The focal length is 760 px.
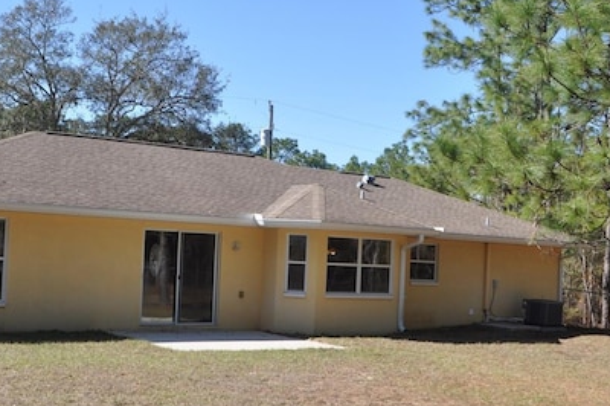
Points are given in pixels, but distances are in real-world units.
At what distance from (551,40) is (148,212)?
7.49 metres

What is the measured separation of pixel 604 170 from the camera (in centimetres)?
947

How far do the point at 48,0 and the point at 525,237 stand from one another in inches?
967

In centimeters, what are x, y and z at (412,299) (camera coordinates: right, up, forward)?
(240, -217, 1712)

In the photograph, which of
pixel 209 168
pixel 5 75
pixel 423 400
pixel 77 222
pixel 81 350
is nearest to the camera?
pixel 423 400

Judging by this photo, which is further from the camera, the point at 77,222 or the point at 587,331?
the point at 587,331

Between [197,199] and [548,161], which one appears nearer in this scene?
[548,161]

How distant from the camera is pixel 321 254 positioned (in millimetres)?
14736

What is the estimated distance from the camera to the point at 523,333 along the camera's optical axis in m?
16.9

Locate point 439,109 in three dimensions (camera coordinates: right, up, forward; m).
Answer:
(4.99, 3.47, 28.44)

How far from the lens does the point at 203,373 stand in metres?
9.58

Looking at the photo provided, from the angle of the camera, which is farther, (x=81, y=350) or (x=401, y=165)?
(x=401, y=165)

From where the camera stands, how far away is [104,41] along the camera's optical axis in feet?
111

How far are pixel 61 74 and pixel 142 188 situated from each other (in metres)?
20.7

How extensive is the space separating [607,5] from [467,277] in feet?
32.9

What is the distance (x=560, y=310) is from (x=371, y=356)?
838 centimetres

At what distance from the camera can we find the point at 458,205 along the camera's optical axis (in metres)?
20.6

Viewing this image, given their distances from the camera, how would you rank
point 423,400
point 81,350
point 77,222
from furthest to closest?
point 77,222 → point 81,350 → point 423,400

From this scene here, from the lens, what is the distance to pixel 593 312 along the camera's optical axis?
75.8 feet

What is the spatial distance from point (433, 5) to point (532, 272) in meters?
10.7

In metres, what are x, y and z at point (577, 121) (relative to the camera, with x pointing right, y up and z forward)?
(3.34, 1.00, 9.48)

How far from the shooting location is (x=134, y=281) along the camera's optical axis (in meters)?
14.2

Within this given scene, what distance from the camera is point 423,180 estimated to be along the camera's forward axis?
95.6 feet
